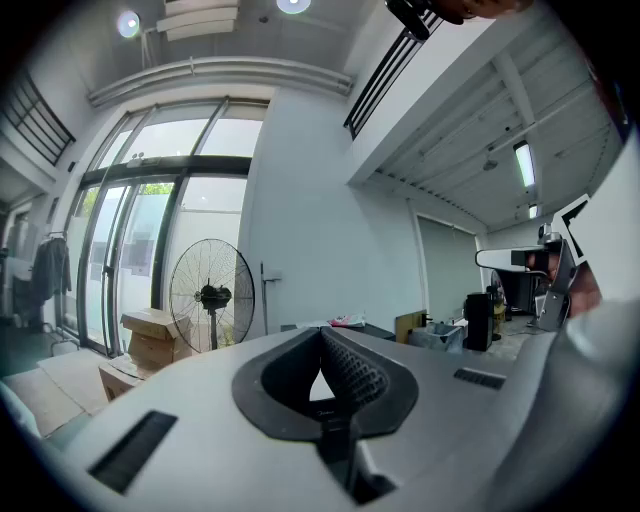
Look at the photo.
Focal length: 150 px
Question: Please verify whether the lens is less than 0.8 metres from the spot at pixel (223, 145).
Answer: No

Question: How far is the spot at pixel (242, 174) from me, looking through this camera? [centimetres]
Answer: About 186.4 centimetres

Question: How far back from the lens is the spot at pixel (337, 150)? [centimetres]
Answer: About 209.9 centimetres

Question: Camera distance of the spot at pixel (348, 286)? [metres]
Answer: About 1.668 metres

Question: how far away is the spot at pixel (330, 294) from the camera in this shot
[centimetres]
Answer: About 157.5 centimetres

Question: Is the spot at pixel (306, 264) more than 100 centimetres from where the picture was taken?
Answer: Yes

